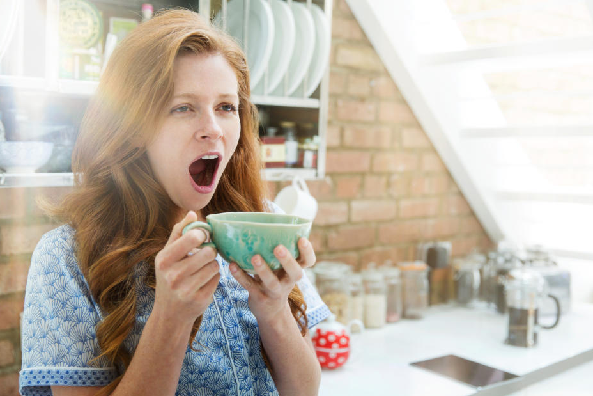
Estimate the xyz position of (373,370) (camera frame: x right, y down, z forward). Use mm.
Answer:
(215, 481, 1572)

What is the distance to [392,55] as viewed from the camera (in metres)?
2.08

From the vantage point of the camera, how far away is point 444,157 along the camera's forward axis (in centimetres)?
237

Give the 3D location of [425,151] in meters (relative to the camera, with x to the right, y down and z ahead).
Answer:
(0.54, -0.19, 2.33)

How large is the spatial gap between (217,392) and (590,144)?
2.55 meters

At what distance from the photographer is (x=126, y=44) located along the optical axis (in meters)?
0.98

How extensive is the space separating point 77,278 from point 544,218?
82.9 inches

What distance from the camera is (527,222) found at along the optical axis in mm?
2530

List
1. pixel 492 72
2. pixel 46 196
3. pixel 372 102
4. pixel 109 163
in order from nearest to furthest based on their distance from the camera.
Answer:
pixel 109 163 < pixel 46 196 < pixel 372 102 < pixel 492 72

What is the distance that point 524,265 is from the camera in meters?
2.14

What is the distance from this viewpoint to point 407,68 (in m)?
2.08

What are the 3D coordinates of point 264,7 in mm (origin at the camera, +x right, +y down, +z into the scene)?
(-82, -482, 1430)

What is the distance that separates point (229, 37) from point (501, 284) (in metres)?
1.47

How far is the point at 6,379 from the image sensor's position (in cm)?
138

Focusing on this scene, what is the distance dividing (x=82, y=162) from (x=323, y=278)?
3.31 ft

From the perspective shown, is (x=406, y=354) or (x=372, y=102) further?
(x=372, y=102)

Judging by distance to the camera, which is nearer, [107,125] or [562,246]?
[107,125]

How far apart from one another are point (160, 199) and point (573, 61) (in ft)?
4.42

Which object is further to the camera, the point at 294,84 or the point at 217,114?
the point at 294,84

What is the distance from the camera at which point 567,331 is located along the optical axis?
1.96m

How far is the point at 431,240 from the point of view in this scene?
94.8 inches

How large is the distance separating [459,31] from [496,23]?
1.84ft

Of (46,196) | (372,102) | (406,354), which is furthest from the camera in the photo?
(372,102)
